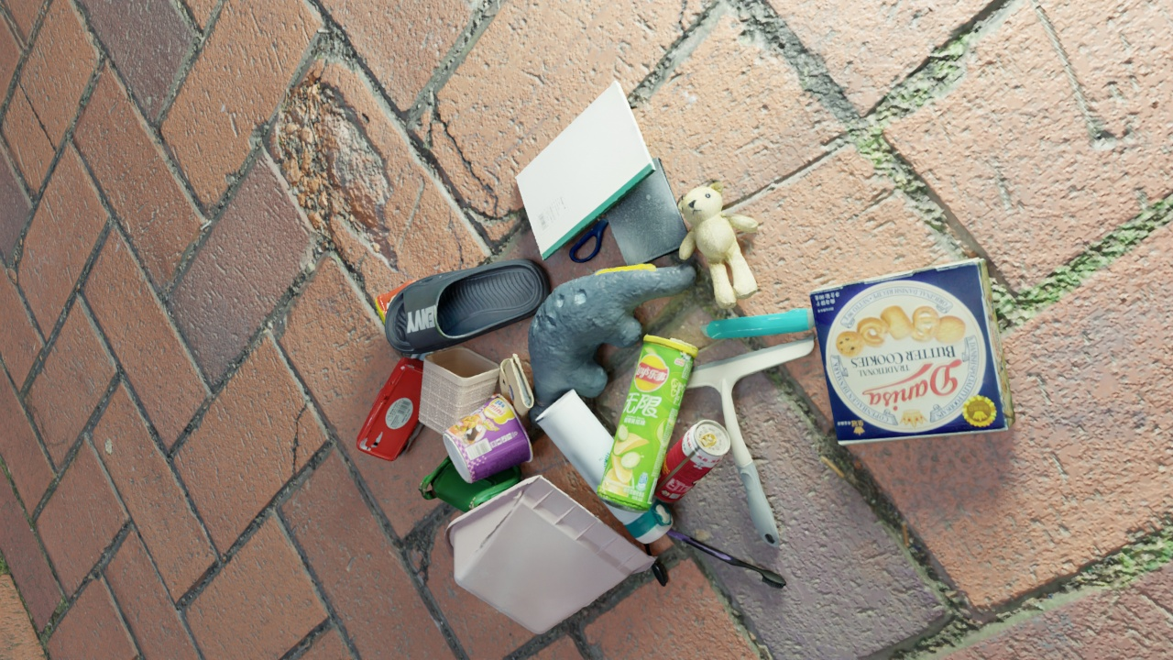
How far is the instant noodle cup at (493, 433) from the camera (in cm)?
122.1
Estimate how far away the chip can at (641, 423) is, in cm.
106.0
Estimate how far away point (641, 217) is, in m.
1.079
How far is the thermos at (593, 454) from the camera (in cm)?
112.2
